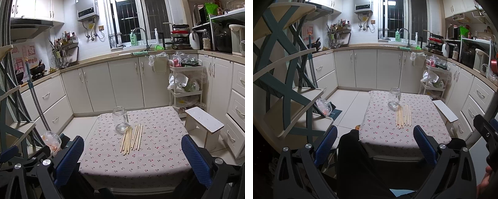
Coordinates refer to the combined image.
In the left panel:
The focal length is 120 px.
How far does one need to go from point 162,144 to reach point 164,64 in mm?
937

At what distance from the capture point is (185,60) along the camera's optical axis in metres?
1.049

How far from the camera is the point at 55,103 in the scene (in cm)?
142.9

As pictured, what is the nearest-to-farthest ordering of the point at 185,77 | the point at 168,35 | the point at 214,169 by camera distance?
the point at 214,169
the point at 185,77
the point at 168,35

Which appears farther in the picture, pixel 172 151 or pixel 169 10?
pixel 169 10

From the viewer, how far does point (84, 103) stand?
5.527 feet

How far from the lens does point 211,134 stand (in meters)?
0.671

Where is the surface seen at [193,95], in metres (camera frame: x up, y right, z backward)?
(0.047, 0.800, -1.193)

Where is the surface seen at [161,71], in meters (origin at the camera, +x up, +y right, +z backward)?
(0.304, 0.416, -1.212)

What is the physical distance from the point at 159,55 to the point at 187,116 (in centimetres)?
67.4

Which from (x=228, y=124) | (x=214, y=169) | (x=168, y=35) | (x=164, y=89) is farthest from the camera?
(x=168, y=35)

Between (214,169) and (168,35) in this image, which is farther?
(168,35)

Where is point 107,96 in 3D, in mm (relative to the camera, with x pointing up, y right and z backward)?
(40, -188, -1561)

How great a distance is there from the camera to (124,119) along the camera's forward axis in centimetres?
64.9

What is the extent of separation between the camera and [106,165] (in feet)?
1.400

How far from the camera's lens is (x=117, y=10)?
1683mm

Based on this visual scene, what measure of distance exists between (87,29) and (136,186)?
7.070 ft

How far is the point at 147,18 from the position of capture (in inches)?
65.64

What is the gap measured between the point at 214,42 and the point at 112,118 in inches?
48.49

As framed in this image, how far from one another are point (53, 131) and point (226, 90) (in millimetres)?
1853

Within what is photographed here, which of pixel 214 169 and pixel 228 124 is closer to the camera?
pixel 214 169

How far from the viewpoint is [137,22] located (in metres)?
1.732

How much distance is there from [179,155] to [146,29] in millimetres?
1969
